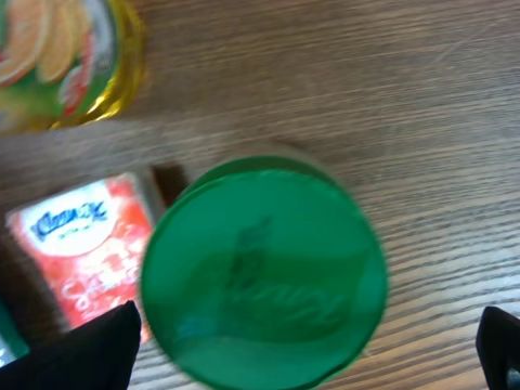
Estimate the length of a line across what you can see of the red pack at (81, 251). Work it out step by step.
Physical span ≈ 5.0 cm
Opposite edges: (41, 270), (154, 219)
Span in pixels = sqrt((154 - 41)^2 + (270 - 219)^2) = 124 px
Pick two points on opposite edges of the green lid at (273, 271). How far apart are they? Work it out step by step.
Physical span ≈ 6.5 cm
Opposite edges: (179, 366), (348, 197)
Span in pixels = sqrt((348 - 179)^2 + (366 - 197)^2) = 239 px
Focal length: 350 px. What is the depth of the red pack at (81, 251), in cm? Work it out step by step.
Depth = focal length * physical span / span in pixels = 350 * 5.0 / 124 = 14.1 cm
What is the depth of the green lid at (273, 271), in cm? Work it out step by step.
Depth = focal length * physical span / span in pixels = 350 * 6.5 / 239 = 9.5 cm
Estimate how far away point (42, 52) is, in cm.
9.3
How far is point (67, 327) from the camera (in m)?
0.178
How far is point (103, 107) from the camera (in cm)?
13.6
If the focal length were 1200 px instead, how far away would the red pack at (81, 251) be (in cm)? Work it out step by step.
Depth = focal length * physical span / span in pixels = 1200 * 5.0 / 124 = 48.4 cm
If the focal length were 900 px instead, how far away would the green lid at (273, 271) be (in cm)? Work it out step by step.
Depth = focal length * physical span / span in pixels = 900 * 6.5 / 239 = 24.5 cm
